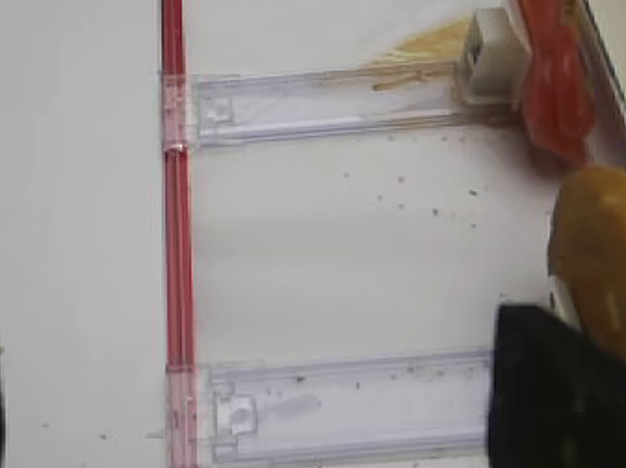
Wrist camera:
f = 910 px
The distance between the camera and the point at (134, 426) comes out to 0.309 metres.
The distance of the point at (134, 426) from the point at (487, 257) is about 0.140 metres.
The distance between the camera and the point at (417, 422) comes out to 0.314 metres.
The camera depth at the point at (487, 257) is 0.343 metres.
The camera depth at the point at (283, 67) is 0.381 metres.
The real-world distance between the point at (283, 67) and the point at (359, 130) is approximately 0.045 metres.
